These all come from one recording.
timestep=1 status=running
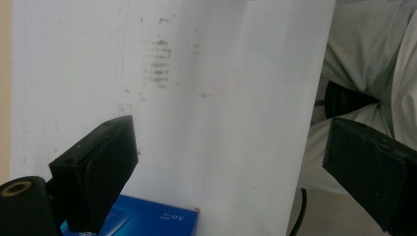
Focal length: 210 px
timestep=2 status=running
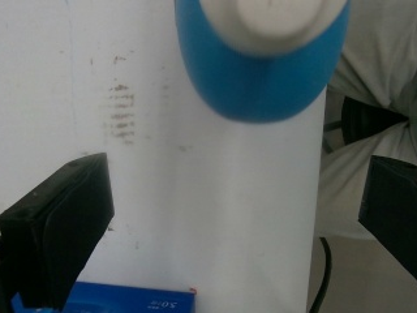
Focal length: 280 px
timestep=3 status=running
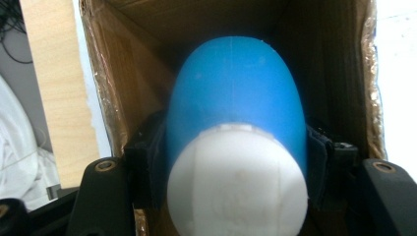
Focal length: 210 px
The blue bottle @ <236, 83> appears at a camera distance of seventy-six millimetres.
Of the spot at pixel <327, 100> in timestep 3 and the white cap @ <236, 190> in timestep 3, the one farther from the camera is the spot at pixel <327, 100> in timestep 3.
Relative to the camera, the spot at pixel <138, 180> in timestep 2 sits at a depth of three hundred fifty-four millimetres.
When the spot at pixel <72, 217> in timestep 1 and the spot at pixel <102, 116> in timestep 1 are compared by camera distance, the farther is the spot at pixel <102, 116> in timestep 1.
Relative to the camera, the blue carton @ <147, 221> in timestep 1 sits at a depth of three hundred sixteen millimetres.
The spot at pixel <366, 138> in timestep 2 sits five hundred forty-one millimetres from the camera.
